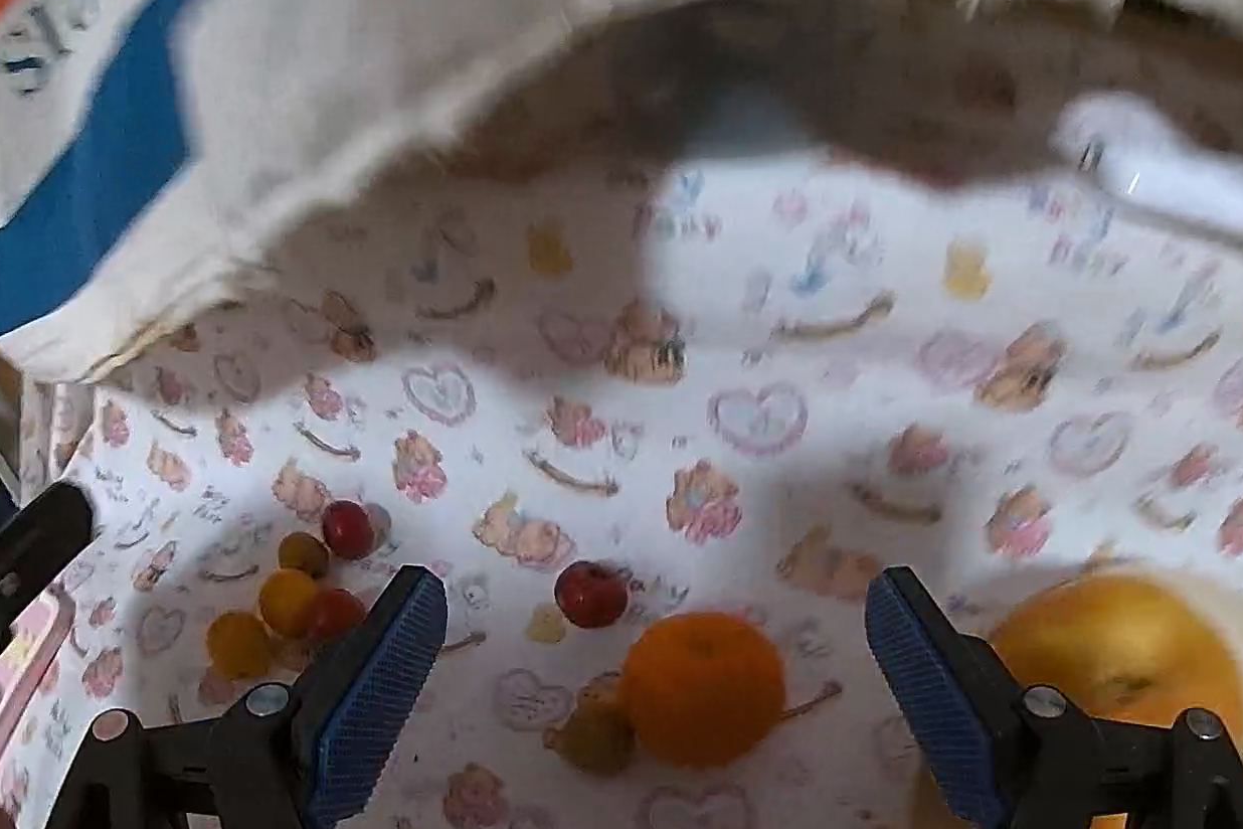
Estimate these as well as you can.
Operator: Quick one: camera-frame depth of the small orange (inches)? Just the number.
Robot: 6.3
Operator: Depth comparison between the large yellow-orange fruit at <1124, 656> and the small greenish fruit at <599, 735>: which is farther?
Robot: small greenish fruit
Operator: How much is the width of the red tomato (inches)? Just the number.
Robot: 1.1
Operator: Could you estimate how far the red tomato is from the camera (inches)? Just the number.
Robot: 8.3
